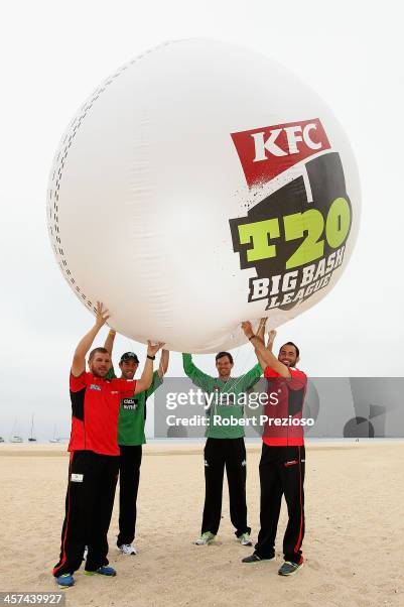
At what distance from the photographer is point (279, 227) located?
3.23 m

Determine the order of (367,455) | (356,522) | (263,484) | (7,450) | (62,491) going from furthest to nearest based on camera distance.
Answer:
(7,450) > (367,455) > (62,491) > (356,522) > (263,484)

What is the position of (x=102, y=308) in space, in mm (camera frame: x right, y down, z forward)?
(-728, 33, 3652)

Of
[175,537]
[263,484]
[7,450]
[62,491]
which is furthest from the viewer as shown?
[7,450]

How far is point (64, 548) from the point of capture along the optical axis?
3.67 metres

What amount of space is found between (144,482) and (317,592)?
29.0ft

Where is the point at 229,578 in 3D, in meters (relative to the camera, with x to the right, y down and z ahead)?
(0.21, 2.15, 3.92)

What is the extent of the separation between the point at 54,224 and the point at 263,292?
161 cm

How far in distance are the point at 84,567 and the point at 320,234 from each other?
327 cm

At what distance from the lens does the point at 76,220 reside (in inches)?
132

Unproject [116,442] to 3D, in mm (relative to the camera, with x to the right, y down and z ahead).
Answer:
(-676, 1093, 3948)

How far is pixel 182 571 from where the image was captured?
4.15m

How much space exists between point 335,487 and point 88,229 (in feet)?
31.3

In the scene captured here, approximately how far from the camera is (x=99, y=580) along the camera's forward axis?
3.83 metres

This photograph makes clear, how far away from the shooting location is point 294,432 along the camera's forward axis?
4069 mm

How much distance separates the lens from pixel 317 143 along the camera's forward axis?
348 cm

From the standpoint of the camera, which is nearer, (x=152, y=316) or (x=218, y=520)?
(x=152, y=316)

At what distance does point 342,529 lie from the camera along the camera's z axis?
619cm

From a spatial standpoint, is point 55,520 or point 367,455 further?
point 367,455

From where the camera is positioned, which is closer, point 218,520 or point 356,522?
point 218,520

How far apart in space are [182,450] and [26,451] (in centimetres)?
852

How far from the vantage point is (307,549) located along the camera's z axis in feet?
16.5

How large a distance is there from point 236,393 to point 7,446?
118ft
